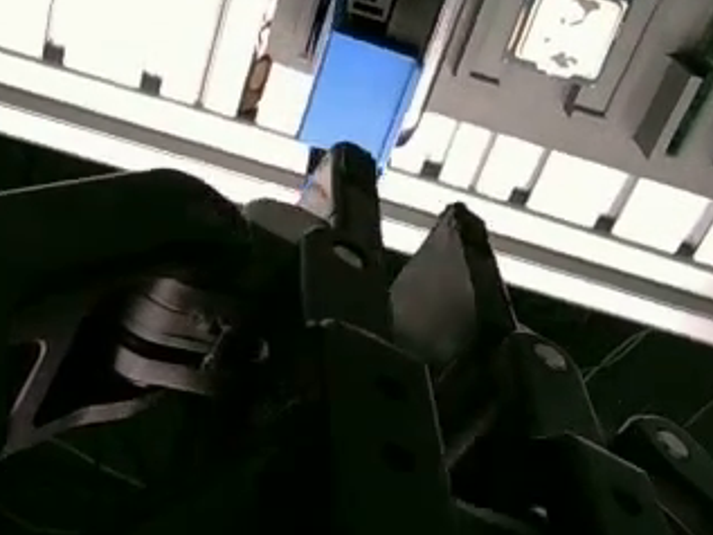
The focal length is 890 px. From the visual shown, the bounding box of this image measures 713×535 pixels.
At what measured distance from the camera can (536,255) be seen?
397mm

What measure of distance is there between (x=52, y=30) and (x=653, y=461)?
305mm

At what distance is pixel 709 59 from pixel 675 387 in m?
1.257

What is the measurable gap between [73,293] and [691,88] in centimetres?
28.7

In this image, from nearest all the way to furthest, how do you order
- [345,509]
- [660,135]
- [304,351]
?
1. [345,509]
2. [304,351]
3. [660,135]

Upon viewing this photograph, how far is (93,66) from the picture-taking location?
1.165 ft

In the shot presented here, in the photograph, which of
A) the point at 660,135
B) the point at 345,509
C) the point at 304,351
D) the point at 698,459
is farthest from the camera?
the point at 660,135

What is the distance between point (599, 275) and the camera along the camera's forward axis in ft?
1.316

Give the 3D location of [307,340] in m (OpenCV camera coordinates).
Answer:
(-0.006, 0.008, 0.099)

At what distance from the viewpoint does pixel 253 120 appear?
368mm

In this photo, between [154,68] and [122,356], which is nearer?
[122,356]

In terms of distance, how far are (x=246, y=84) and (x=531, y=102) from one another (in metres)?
0.114

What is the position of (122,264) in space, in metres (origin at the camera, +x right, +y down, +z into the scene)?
(-0.026, 0.000, 0.098)

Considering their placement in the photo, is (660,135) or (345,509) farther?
(660,135)

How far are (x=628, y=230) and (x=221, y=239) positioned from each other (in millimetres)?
311

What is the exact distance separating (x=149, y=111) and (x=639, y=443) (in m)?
0.288

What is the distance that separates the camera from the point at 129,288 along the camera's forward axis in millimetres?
102

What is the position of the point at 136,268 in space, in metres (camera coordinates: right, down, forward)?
(-0.025, 0.000, 0.099)

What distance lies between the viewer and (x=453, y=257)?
0.467 feet

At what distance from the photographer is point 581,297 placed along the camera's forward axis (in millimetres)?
405

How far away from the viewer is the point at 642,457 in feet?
0.389

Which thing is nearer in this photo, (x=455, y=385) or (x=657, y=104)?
(x=455, y=385)

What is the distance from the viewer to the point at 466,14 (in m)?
0.336
